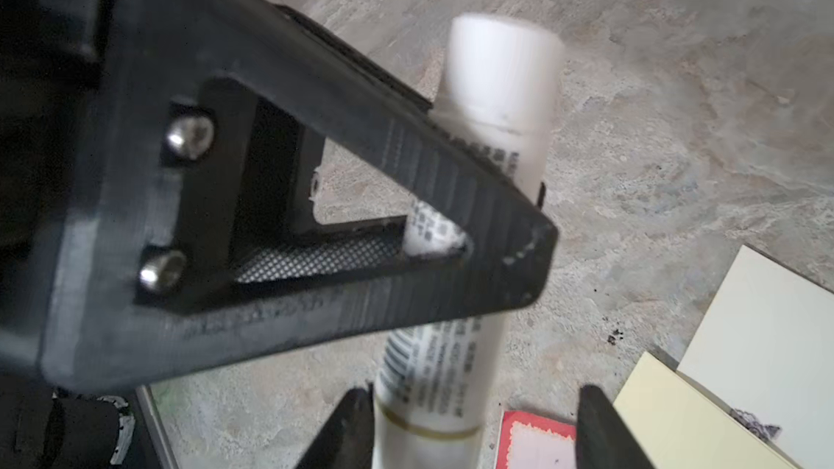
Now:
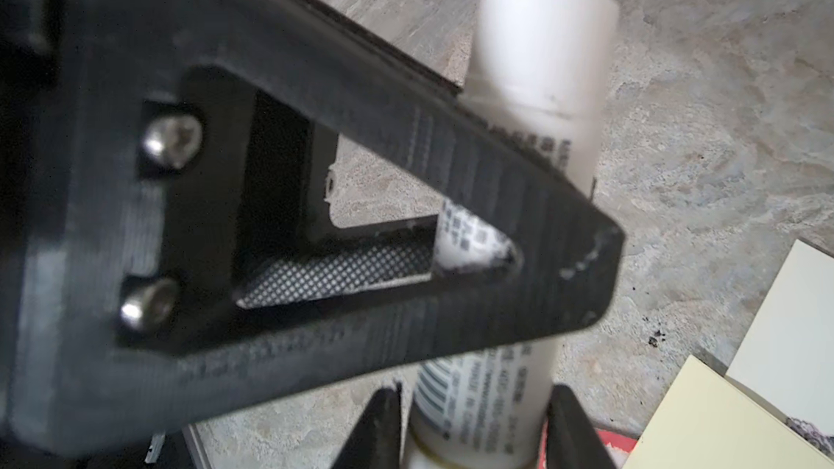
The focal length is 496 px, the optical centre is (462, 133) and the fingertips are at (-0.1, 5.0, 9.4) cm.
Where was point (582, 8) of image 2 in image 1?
[532, 44]
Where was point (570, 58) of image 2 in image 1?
[521, 85]
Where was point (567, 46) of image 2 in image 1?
[519, 75]
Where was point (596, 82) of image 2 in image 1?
[543, 105]
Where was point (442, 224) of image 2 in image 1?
[410, 219]
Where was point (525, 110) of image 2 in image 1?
[482, 126]
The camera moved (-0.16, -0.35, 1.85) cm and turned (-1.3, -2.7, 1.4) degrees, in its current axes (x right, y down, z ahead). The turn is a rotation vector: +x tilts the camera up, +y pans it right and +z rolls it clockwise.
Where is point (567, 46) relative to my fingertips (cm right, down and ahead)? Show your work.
Match in image 1: (519, 75)
Lens distortion: small
Corrected for the turn = (519, 75) rotated by (1.3, 2.7, -1.4) degrees = (541, 61)
Parallax in x = 541 - 567 = -26 px
Pixels from centre = 541 - 462 = 79 px
Depth = (focal length * move right - pixels from centre * move ahead) / parallax = (496 * (-0.16) - 79 * 1.85) / (-26) = (-79.36 - 146.15) / (-26) = -225.51 / (-26) = 8.7 cm
Right of the camera = (x - centre x) * depth / focal length = (567 - 462) * 8.7 / 496 = 1.8 cm
Down from the camera = (y - centre y) * depth / focal length = (46 - 133) * 8.7 / 496 = -1.5 cm
From the fingertips = (right, down, depth) - fingertips = (1.8, -1.5, 8.7) - (-0.1, 5.0, 9.4) = (1.9, -6.5, -0.7) cm
Would closing now pinch that exact spot? no
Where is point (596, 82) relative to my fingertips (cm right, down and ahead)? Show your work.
Match in image 1: (543, 105)
Lens distortion: small
Corrected for the turn = (543, 105) rotated by (1.3, 2.7, -1.4) degrees = (566, 91)
Parallax in x = 566 - 596 = -30 px
Pixels from centre = 566 - 462 = 104 px
Depth = (focal length * move right - pixels from centre * move ahead) / parallax = (496 * (-0.16) - 104 * 1.85) / (-30) = (-79.36 - 192.4) / (-30) = -271.76 / (-30) = 9.1 cm
Right of the camera = (x - centre x) * depth / focal length = (596 - 462) * 9.1 / 496 = 2.5 cm
Down from the camera = (y - centre y) * depth / focal length = (82 - 133) * 9.1 / 496 = -0.9 cm
From the fingertips = (right, down, depth) - fingertips = (2.5, -0.9, 9.1) - (-0.1, 5.0, 9.4) = (2.6, -5.9, -0.3) cm
Would closing now pinch that exact spot? no
